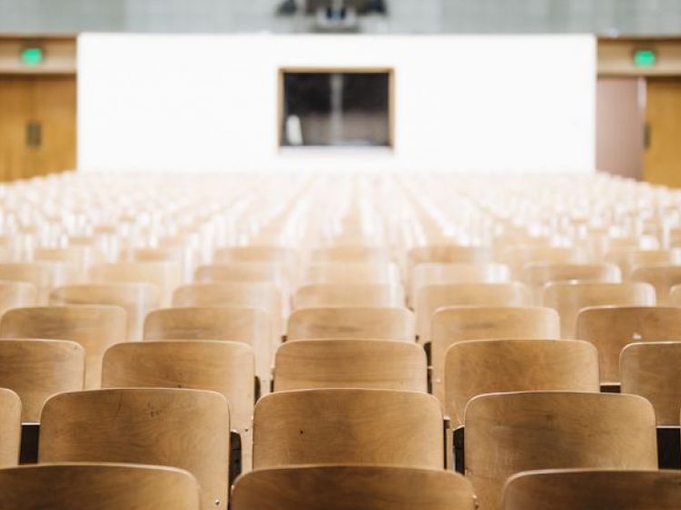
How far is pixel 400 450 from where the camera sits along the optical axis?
2616 mm

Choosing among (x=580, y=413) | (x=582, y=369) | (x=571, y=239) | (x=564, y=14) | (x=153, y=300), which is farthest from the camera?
(x=564, y=14)

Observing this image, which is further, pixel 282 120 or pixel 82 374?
pixel 282 120

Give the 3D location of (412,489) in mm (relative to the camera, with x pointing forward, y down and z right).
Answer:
(1986, 408, 125)

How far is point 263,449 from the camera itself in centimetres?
259

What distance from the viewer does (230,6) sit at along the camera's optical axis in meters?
17.5

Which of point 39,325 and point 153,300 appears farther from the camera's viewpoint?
point 153,300

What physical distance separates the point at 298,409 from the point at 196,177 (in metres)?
13.2

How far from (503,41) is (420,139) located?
1962 millimetres

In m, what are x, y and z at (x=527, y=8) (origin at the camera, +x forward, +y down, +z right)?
(17.46, -3.76, 2.85)

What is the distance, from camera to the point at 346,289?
15.2 feet

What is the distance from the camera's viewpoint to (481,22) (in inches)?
690

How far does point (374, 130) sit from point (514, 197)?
7567mm

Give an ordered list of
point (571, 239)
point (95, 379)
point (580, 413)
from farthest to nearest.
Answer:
point (571, 239), point (95, 379), point (580, 413)

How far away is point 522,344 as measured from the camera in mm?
3218

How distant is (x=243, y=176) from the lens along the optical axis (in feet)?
52.6

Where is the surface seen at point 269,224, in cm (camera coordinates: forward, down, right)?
(809, -22, -50)

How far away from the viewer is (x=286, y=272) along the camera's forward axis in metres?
5.69

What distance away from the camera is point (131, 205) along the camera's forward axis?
965cm

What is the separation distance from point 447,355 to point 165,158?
14.9 m

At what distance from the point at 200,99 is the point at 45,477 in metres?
16.1

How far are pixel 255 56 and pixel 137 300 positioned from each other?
44.4ft

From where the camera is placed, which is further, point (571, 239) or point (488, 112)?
point (488, 112)
